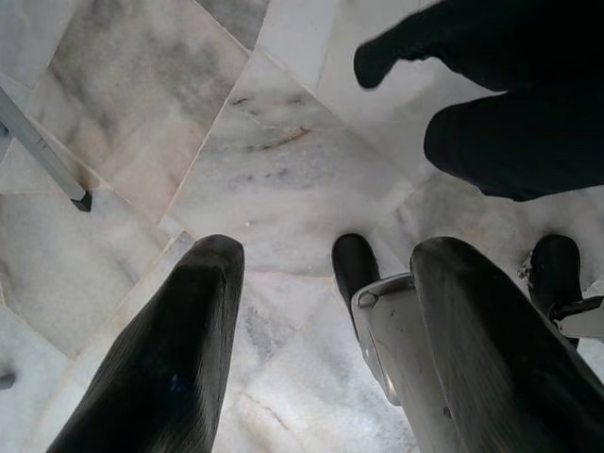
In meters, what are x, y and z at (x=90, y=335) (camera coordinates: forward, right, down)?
(0.703, -0.397, 0.201)

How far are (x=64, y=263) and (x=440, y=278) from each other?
0.776 meters

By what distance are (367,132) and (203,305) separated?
0.606m

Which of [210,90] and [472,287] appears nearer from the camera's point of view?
[472,287]

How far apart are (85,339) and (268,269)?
37.1 centimetres

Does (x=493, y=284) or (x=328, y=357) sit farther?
(x=328, y=357)

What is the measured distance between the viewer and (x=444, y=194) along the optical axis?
24.81 inches

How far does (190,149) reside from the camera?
2.174 feet

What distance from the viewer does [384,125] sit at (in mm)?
631

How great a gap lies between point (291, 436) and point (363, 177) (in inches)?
18.60

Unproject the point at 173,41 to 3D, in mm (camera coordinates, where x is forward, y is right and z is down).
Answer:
(653, -227, -317)

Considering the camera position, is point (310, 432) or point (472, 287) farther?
point (310, 432)

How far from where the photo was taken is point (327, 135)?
25.26 inches

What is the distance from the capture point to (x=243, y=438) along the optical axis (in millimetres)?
688

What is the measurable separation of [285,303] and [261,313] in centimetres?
4.6

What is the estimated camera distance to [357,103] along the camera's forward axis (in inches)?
24.95

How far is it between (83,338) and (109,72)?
0.484 meters

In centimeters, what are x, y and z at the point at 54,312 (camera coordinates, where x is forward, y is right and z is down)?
(70.7, -46.6, 16.1)

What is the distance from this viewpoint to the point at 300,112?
0.643 m

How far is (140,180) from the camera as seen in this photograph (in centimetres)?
67.4

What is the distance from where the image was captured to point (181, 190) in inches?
26.32
